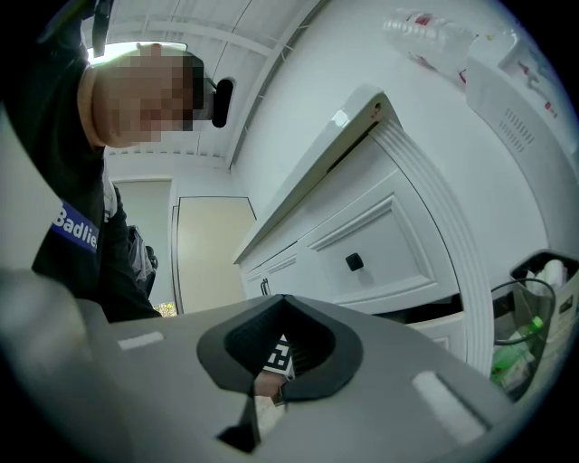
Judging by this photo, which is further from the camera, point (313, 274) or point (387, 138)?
point (313, 274)

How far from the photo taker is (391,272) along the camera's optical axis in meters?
0.197

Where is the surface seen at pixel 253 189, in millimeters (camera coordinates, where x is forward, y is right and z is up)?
(1713, -456, 536)

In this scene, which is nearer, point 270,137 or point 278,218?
point 278,218

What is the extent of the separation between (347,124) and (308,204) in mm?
203

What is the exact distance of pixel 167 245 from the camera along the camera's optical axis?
1.411m

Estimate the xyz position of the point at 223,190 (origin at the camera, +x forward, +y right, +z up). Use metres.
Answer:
(2.024, -1.055, 0.644)

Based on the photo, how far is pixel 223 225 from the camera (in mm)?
1430

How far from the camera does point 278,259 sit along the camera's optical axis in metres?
0.479

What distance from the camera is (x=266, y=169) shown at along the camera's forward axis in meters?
1.433

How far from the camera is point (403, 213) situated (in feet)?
0.574

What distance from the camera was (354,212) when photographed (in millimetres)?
247

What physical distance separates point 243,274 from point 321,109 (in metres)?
1.258

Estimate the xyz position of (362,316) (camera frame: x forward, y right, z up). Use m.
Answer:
(0.069, 0.045, -0.052)

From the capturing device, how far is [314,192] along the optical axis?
1.084 ft

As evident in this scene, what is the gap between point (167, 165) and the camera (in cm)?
168.9

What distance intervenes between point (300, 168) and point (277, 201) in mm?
118

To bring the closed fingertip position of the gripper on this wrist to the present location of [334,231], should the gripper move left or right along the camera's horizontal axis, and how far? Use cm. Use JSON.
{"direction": "right", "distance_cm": 10.5}

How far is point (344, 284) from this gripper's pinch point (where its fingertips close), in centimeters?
21.9

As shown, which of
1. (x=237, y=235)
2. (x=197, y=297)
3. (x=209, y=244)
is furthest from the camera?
(x=237, y=235)

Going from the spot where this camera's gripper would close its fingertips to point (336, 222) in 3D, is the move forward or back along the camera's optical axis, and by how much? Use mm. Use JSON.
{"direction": "forward", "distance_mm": 172}

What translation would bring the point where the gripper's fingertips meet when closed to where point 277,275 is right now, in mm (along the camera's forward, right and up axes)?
(389, -36, -116)

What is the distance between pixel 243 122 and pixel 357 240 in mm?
2271

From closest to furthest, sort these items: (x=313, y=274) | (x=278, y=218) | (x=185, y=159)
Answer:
(x=313, y=274) → (x=278, y=218) → (x=185, y=159)

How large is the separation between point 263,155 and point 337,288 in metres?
1.595

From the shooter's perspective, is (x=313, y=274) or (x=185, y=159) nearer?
(x=313, y=274)

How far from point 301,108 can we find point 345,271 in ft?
4.280
